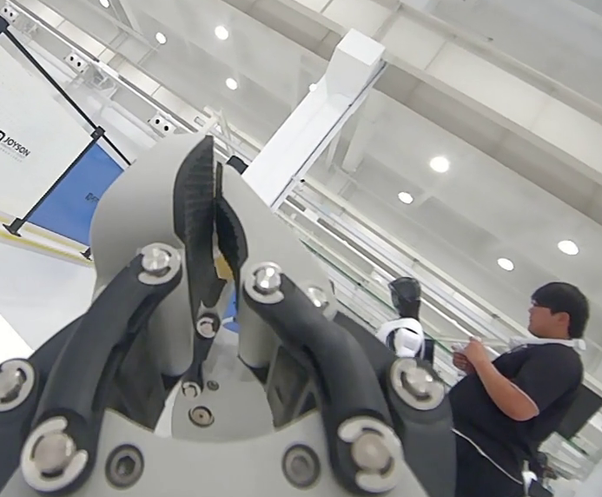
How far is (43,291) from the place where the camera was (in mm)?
2653

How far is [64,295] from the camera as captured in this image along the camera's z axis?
291.9 centimetres

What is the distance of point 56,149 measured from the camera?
9.928ft

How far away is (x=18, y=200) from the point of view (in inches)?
119.55

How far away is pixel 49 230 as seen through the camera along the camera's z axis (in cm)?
364.3

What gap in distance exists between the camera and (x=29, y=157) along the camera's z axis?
282.3 centimetres
